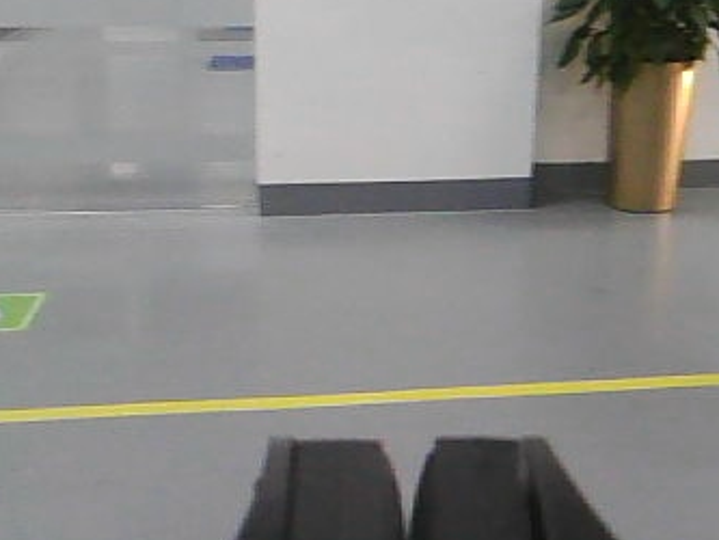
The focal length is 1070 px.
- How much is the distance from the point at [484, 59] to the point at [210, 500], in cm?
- Approx. 201.2 cm
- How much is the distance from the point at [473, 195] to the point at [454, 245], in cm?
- Approx. 40.6 cm
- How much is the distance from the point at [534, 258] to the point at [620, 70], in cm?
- Approx. 74.8 cm
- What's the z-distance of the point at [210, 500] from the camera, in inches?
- Approx. 73.6 in
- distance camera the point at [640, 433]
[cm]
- Approx. 208.8 cm
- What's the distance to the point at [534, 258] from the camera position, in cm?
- Approx. 310.4 cm
